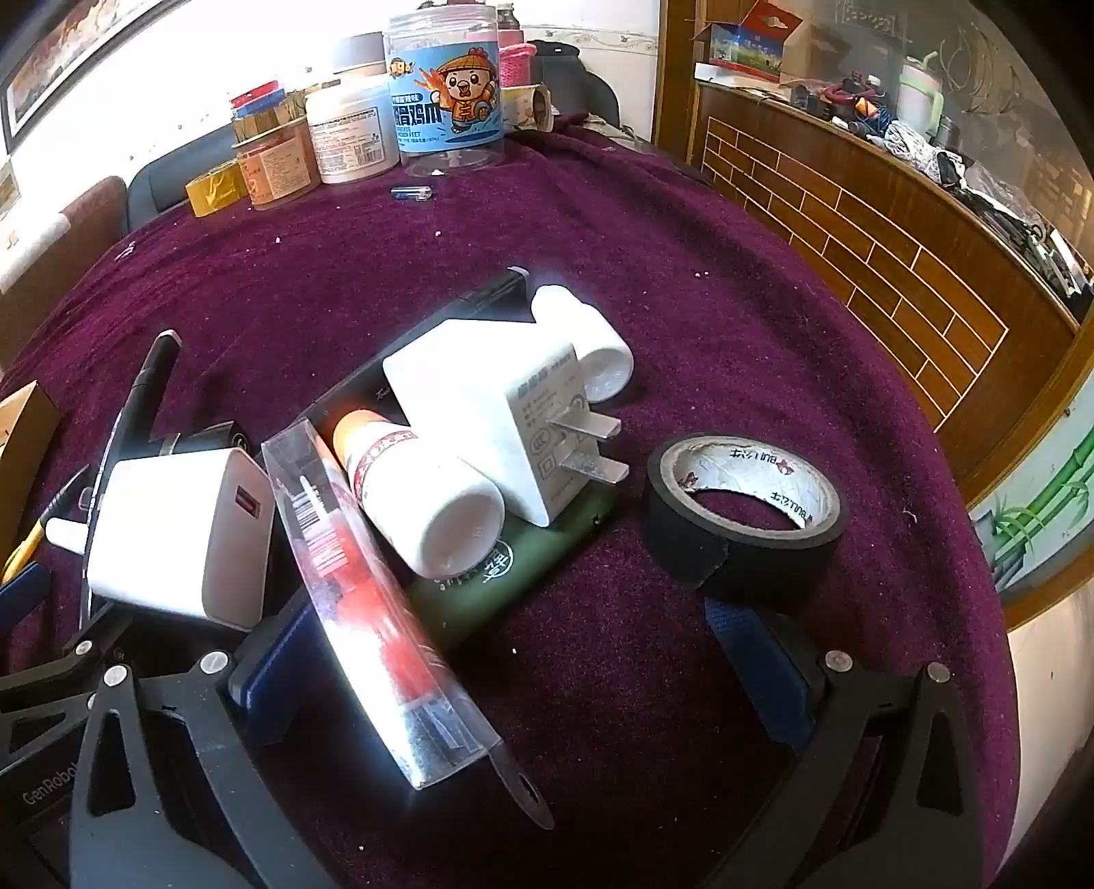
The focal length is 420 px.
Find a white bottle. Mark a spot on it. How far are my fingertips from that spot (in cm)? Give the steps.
Where the fingertips would meet: at (528, 565), depth ≈ 12.9 cm
White bottle: at (418, 493), depth ≈ 9.0 cm
Forward = object depth - fingertip depth = 9.0 - 12.9 = -3.9 cm
Right of the fingertips ≈ -2.4 cm
Down from the fingertips ≈ -2.7 cm
Total distance = √(forward² + right² + down²) = √((-3.9)² + (-2.4)² + (-2.7)²) = 5.3 cm
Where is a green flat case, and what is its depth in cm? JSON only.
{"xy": [504, 574], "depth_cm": 10.4}
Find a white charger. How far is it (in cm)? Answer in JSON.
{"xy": [499, 417], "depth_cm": 8.7}
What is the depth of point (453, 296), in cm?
19.4
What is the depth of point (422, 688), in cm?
6.4
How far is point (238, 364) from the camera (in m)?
0.174
